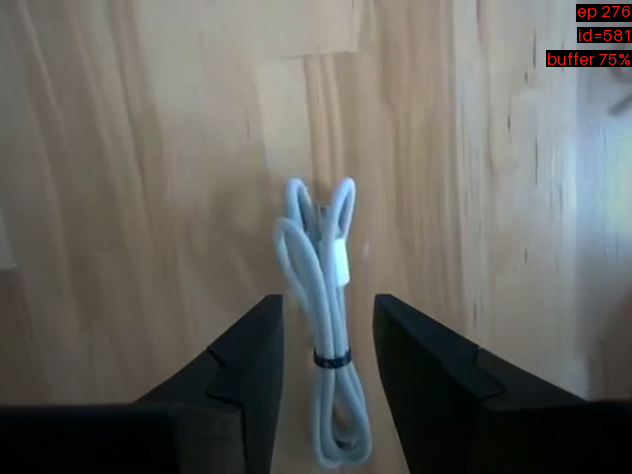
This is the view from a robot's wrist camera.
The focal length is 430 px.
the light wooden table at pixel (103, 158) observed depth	5.5 inches
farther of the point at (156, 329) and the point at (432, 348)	the point at (156, 329)
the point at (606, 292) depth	8.4 inches
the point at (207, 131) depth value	5.8 inches
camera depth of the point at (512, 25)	6.9 inches
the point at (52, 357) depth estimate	5.7 inches
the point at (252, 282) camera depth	6.4 inches
